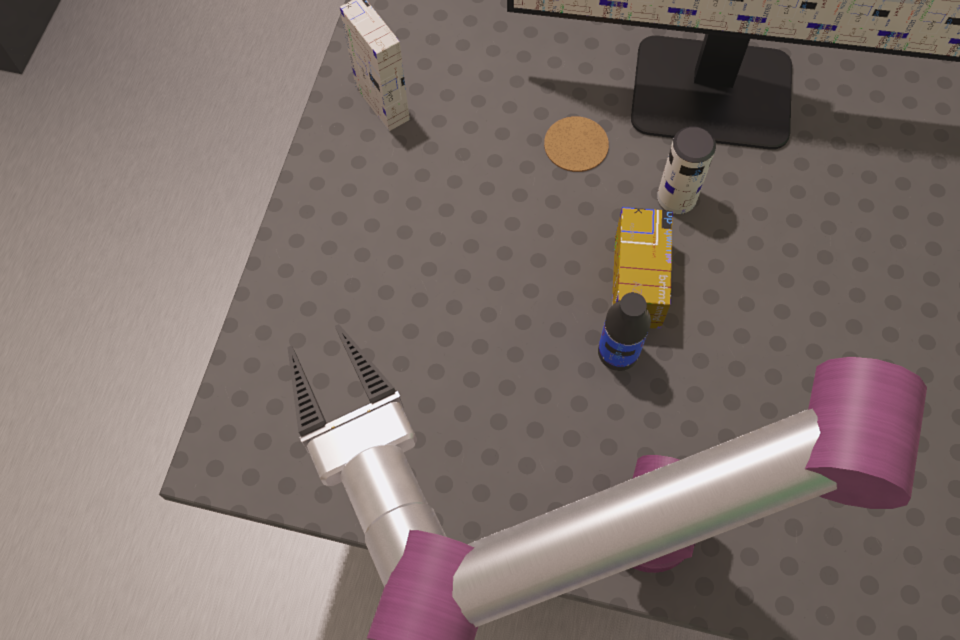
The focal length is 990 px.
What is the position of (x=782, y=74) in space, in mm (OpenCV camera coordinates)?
(430, -349, 1410)

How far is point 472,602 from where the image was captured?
0.75m

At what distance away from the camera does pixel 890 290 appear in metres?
1.28

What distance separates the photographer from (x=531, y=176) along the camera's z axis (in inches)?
53.46

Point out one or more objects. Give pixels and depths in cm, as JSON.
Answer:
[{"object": "monitor", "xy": [764, 73], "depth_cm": 141.1}, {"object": "coaster", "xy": [576, 144], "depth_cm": 137.3}]

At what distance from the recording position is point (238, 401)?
1.23 metres

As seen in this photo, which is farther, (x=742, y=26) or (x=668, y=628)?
(x=668, y=628)

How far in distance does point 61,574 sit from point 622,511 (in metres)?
1.57

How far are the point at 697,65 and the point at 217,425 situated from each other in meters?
0.81

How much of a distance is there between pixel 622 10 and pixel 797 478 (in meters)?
0.77

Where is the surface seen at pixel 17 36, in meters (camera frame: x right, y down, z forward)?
(-1.109, -0.680, 2.378)

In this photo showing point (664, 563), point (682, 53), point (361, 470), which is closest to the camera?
point (361, 470)

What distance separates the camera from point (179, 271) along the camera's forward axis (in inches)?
86.97

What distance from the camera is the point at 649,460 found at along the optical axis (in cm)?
105.8

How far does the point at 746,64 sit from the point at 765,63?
0.03m

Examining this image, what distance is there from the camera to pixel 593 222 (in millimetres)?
1328

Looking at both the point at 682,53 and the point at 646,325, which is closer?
the point at 646,325

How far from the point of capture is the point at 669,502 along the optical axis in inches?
28.51
